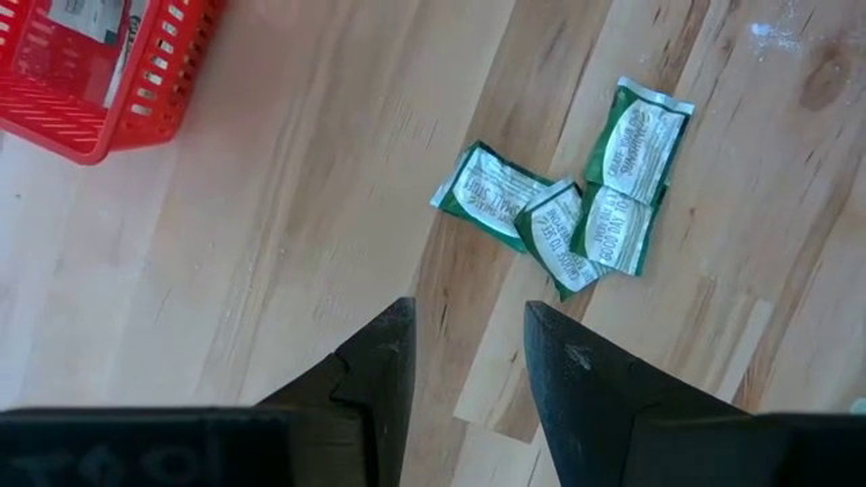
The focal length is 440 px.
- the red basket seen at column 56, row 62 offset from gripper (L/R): left by 19.8 cm
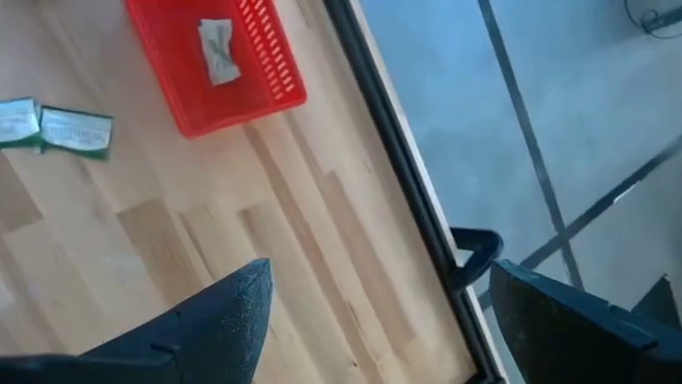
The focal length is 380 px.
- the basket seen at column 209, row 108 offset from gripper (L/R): left by 14.1 cm
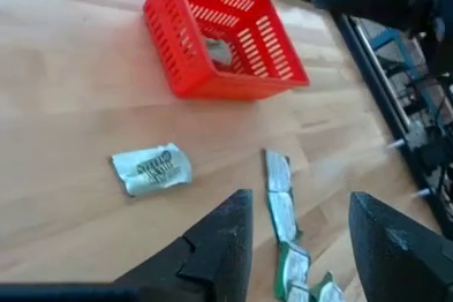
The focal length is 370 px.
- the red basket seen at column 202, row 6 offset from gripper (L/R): left by 7.9 cm
